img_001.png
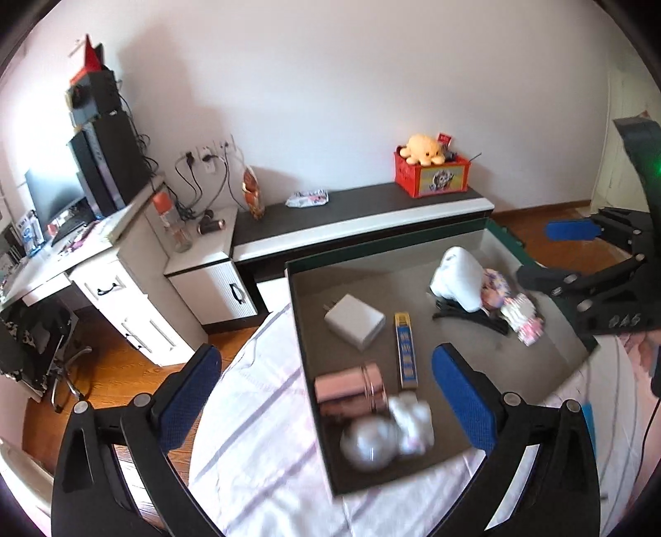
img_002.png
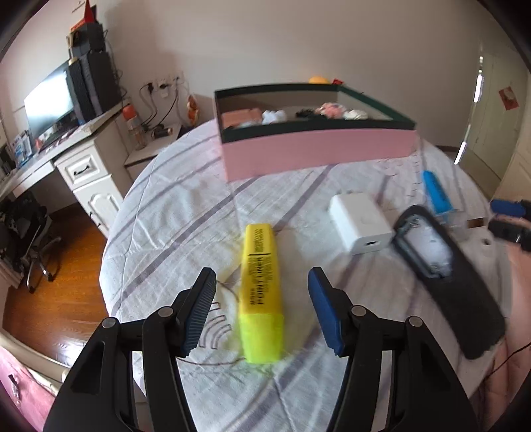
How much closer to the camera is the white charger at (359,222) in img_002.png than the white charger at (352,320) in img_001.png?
10.5 cm.
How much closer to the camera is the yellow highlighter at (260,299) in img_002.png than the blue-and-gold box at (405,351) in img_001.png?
11.0 cm.
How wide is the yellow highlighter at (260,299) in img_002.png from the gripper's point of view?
~2.4 cm.
